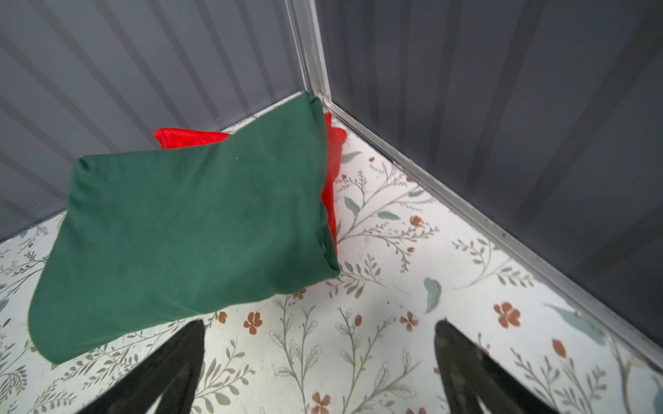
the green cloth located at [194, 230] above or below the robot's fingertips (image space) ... Above.
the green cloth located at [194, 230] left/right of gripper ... Left.
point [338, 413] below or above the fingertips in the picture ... Below.
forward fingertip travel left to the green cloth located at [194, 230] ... 3.8 in.
